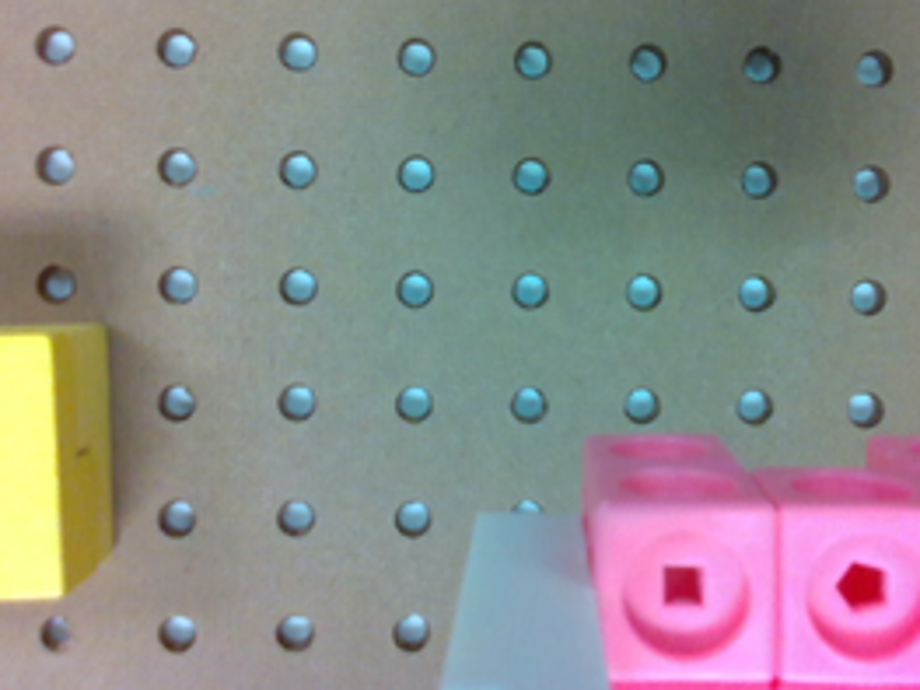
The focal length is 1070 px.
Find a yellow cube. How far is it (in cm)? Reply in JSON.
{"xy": [57, 436], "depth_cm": 20.6}
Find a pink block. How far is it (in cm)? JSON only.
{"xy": [869, 541], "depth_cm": 11.3}
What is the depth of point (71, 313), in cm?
23.2
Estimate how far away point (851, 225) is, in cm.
24.1
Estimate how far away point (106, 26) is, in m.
0.231
